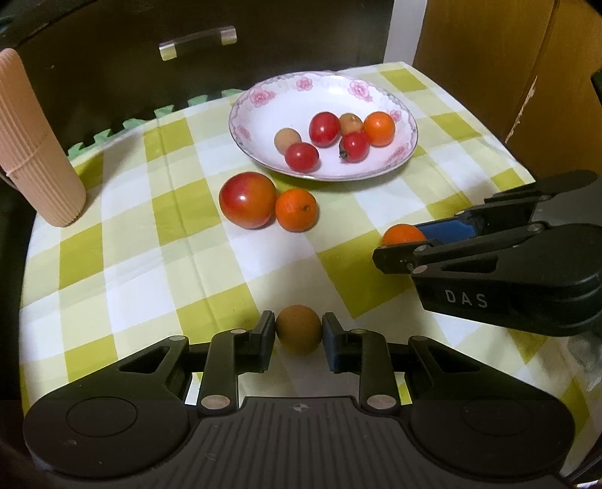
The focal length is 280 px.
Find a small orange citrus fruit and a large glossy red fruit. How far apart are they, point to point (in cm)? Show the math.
Small orange citrus fruit: pixel (297, 209), depth ~ 20.3 cm
Large glossy red fruit: pixel (247, 199), depth ~ 19.5 cm
Difference in the image plane ~ 3.6 cm
Depth difference = 20.3 - 19.5 = 0.8 cm
Distance = sqrt(difference in the image plane**2 + depth difference**2) = sqrt(3.6**2 + 0.8**2) = 3.7 cm
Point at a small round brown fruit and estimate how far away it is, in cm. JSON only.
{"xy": [298, 329], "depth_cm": 14.4}
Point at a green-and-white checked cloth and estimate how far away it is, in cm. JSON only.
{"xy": [150, 263], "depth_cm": 20.2}
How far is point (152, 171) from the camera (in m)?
0.250
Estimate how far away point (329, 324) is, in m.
0.131
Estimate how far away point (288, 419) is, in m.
0.054
